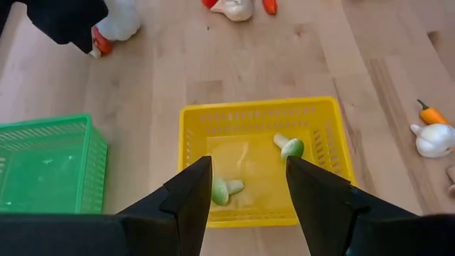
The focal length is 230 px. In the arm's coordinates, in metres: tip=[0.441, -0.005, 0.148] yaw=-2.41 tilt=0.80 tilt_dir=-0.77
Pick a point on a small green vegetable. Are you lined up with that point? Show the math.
Small green vegetable: pixel (291, 146)
Going straight down, the gripper lands at: (249, 208)
Gap right in the picture ≈ 0.044 m
Gap up in the picture ≈ 0.056 m
Picture right, in the arm's axes = (cos(yaw), sin(yaw)) = (cos(-2.41), sin(-2.41)) = (-0.744, -0.668)
Picture up, in the arm's axes = (-sin(yaw), cos(yaw)) = (0.668, -0.744)
Move = gap right × picture right + gap up × picture up = 0.044 × (-0.744, -0.668) + 0.056 × (0.668, -0.744) = (0.005, -0.071) m
Goal = tip + move = (0.441, -0.005) + (0.005, -0.071) = (0.446, -0.076) m
Distance to move = √(0.005² + (-0.071)²) = 0.071 m
Lined up (within 0.02 m)? 0.071 ≥ 0.02, so no
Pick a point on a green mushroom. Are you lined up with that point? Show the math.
Green mushroom: pixel (225, 188)
Going straight down, the gripper lands at: (249, 208)
Gap right in the picture ≈ -0.024 m
Gap up in the picture ≈ 0.016 m
Picture right, in the arm's axes = (cos(yaw), sin(yaw)) = (cos(-2.41), sin(-2.41)) = (-0.744, -0.668)
Picture up, in the arm's axes = (-sin(yaw), cos(yaw)) = (0.668, -0.744)
Move = gap right × picture right + gap up × picture up = -0.024 × (-0.744, -0.668) + 0.016 × (0.668, -0.744) = (0.029, 0.004) m
Goal = tip + move = (0.441, -0.005) + (0.029, 0.004) = (0.470, -0.001) m
Distance to move = √(0.029² + 0.004²) = 0.029 m
Lined up (within 0.02 m)? 0.029 ≥ 0.02, so no
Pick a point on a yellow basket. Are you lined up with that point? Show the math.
Yellow basket: pixel (228, 131)
Going straight down, the gripper lands at: (249, 208)
Gap right in the picture ≈ -0.022 m
Gap up in the picture ≈ 0.084 m
Picture right, in the arm's axes = (cos(yaw), sin(yaw)) = (cos(-2.41), sin(-2.41)) = (-0.744, -0.668)
Picture up, in the arm's axes = (-sin(yaw), cos(yaw)) = (0.668, -0.744)
Move = gap right × picture right + gap up × picture up = -0.022 × (-0.744, -0.668) + 0.084 × (0.668, -0.744) = (0.072, -0.048) m
Goal = tip + move = (0.441, -0.005) + (0.072, -0.048) = (0.513, -0.053) m
Distance to move = √(0.072² + (-0.048)²) = 0.087 m
Lined up (within 0.02 m)? 0.087 ≥ 0.02, so no
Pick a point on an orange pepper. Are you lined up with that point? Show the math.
Orange pepper: pixel (431, 116)
Going straight down, the gripper lands at: (249, 208)
Gap right in the picture ≈ 0.205 m
Gap up in the picture ≈ 0.093 m
Picture right, in the arm's axes = (cos(yaw), sin(yaw)) = (cos(-2.41), sin(-2.41)) = (-0.744, -0.668)
Picture up, in the arm's axes = (-sin(yaw), cos(yaw)) = (0.668, -0.744)
Move = gap right × picture right + gap up × picture up = 0.205 × (-0.744, -0.668) + 0.093 × (0.668, -0.744) = (-0.090, -0.206) m
Goal = tip + move = (0.441, -0.005) + (-0.090, -0.206) = (0.351, -0.211) m
Distance to move = √((-0.090)² + (-0.206)²) = 0.225 m
Lined up (within 0.02 m)? 0.225 ≥ 0.02, so no
